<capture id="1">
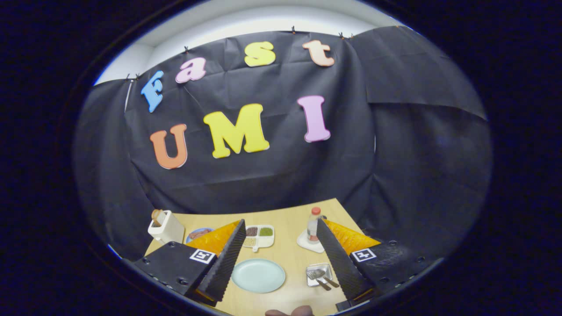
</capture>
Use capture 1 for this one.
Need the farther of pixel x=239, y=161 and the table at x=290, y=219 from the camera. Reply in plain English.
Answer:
Pixel x=239, y=161 is more distant.
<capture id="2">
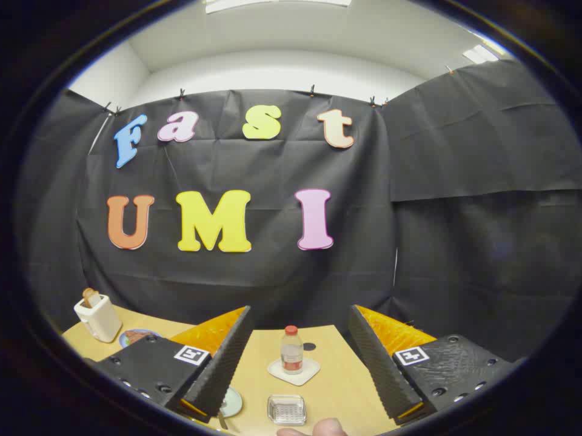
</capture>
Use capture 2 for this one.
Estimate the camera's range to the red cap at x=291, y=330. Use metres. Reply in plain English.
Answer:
Looks like 0.378 metres.
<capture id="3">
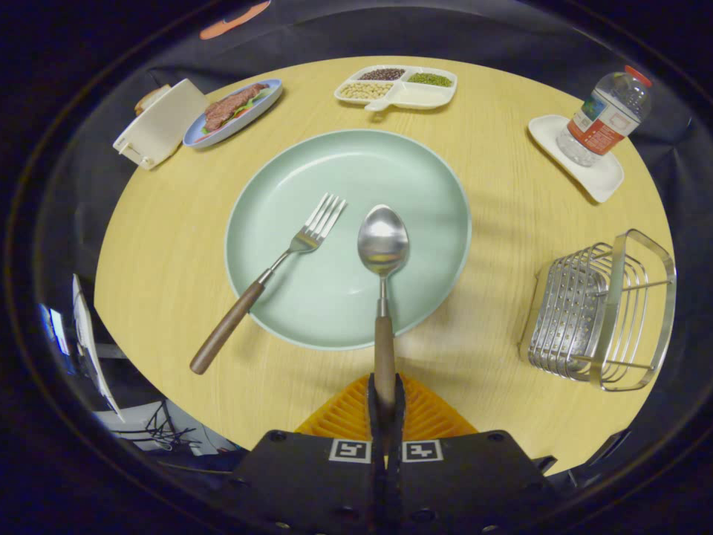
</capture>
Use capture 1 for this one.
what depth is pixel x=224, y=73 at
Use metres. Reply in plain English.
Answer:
Close to 0.650 metres.
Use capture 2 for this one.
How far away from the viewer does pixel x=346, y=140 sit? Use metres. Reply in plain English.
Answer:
Depth: 0.994 metres.
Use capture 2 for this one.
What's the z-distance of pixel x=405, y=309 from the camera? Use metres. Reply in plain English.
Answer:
0.758 metres or so.
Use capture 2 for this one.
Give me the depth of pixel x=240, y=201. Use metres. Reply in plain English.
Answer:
Roughly 0.853 metres.
